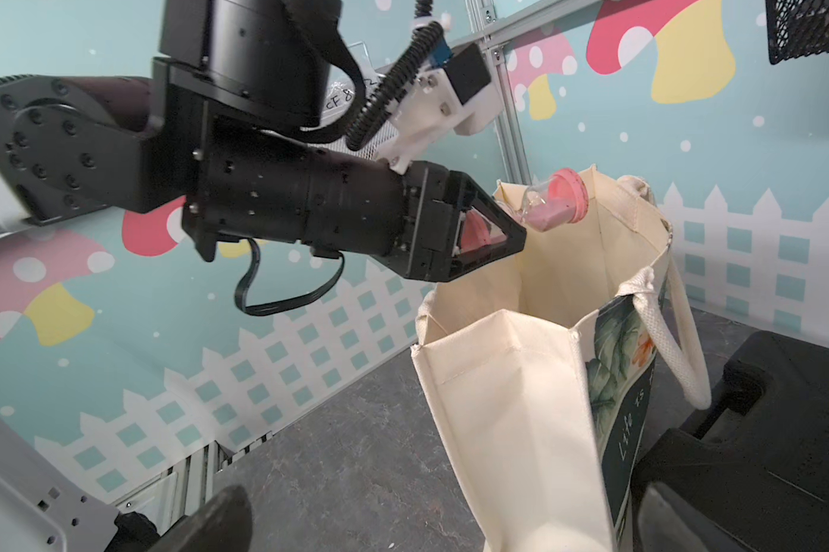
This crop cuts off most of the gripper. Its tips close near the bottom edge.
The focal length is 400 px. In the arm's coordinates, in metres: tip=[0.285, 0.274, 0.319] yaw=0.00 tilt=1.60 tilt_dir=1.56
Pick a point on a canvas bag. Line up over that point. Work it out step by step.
Canvas bag: pixel (541, 336)
Going straight down, the gripper lands: below the image
Gap right in the image ≈ 0.042 m
Gap up in the image ≈ 0.145 m
Image right, in the arm's axes = (cos(yaw), sin(yaw)) = (cos(0.00), sin(0.00)) = (1.000, 0.000)
Image up, in the arm's axes = (-sin(yaw), cos(yaw)) = (0.000, 1.000)
Move = gap right * image right + gap up * image up = 0.042 * (1.000, 0.000) + 0.145 * (0.000, 1.000) = (0.042, 0.145) m
Goal = tip + move = (0.285, 0.274) + (0.042, 0.145) = (0.327, 0.419) m
Distance to move = sqrt(0.042^2 + 0.145^2) = 0.151 m
Already lined up (within 0.02 m)? 0.151 >= 0.02, so no
